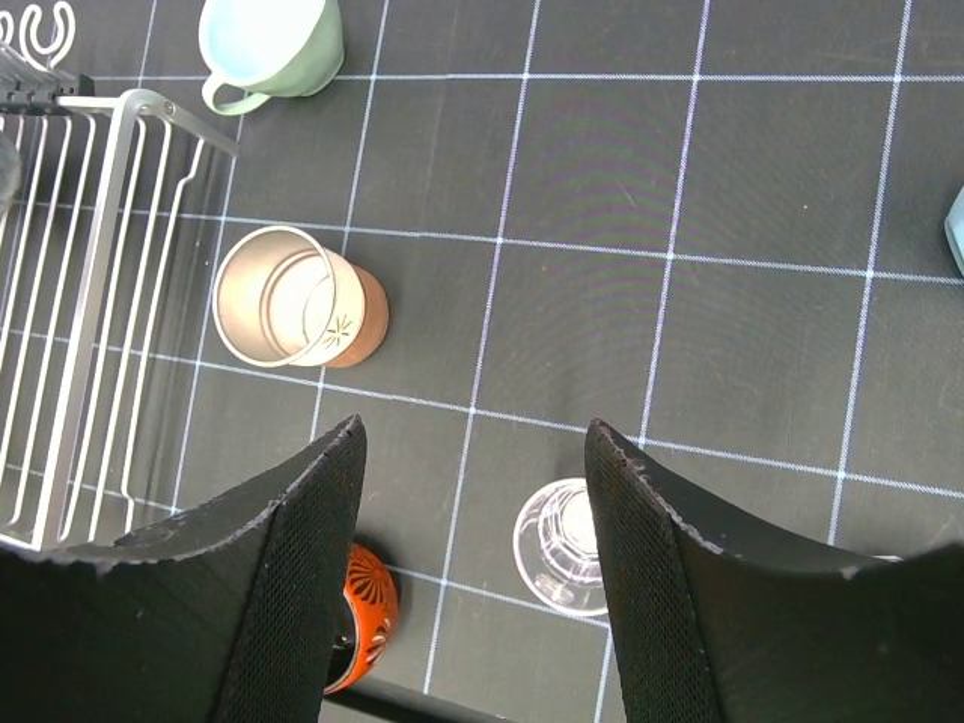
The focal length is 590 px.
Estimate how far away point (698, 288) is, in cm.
33.9
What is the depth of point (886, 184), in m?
0.315
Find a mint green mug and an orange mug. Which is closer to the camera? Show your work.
Mint green mug: pixel (273, 36), depth ≈ 40.3 cm
Orange mug: pixel (366, 616), depth ≈ 32.5 cm
Depths: 32.5 < 40.3
Answer: orange mug
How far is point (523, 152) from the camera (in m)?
0.374
